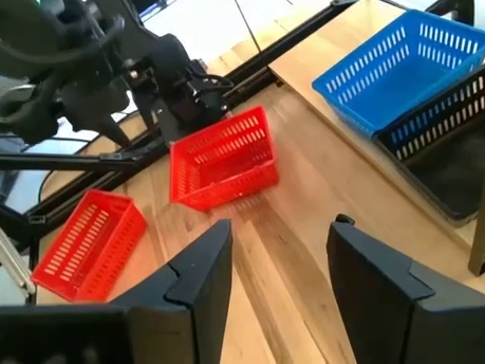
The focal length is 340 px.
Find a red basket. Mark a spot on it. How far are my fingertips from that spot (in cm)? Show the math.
Where the fingertips would meet: pixel (284, 232), depth ≈ 10.9 cm
Red basket: pixel (79, 268), depth ≈ 51.4 cm
Ahead = object depth - fingertip depth = 51.4 - 10.9 = 40.5 cm
Right of the fingertips ≈ -26.9 cm
Down from the fingertips ≈ 12.3 cm
Distance = √(ahead² + right² + down²) = √(40.5² + (-26.9)² + 12.3²) = 50.2 cm
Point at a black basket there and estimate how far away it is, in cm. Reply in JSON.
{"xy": [467, 132], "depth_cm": 34.2}
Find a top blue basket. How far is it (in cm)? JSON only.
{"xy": [420, 55], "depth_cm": 42.2}
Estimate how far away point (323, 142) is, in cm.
47.4
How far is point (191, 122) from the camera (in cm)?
58.0
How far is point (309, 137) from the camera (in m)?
0.49
